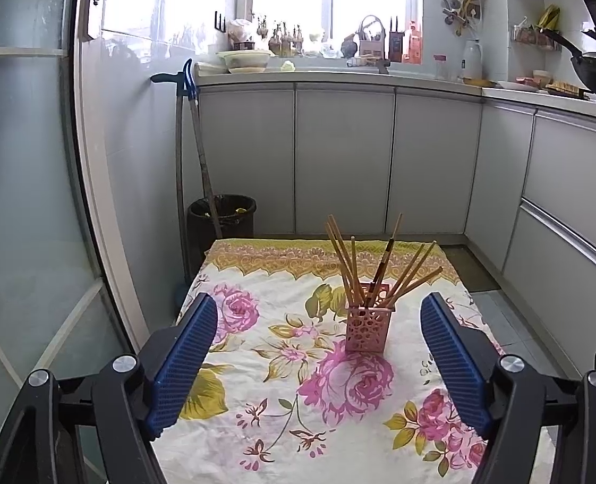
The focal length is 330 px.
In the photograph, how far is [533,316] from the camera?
88.8 centimetres

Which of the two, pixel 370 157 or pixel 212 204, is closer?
pixel 212 204

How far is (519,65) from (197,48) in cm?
160.5

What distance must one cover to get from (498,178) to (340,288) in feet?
2.895

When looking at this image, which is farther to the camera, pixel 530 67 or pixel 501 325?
pixel 530 67

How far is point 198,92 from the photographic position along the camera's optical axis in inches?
47.36

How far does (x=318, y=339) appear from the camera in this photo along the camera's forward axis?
22.45 inches

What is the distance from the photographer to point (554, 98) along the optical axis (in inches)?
26.79

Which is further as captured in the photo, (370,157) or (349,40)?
(349,40)

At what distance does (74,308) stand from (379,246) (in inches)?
28.16

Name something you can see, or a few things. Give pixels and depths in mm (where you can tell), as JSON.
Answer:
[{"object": "pink perforated holder", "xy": [369, 329], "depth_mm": 515}, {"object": "floral tablecloth", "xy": [309, 431], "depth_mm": 400}, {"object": "mop handle", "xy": [204, 164], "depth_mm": 914}, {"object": "black bin", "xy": [222, 219]}]

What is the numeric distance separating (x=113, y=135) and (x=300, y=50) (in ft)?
4.482

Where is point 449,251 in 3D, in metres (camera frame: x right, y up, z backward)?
(0.729, -0.053, -1.472)

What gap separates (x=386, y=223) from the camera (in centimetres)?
144.7

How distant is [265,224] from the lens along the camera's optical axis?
57.65 inches

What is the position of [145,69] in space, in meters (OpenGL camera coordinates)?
(-0.446, 0.477, -0.765)

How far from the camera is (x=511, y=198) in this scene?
1032 mm

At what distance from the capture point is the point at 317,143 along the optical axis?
50.71 inches
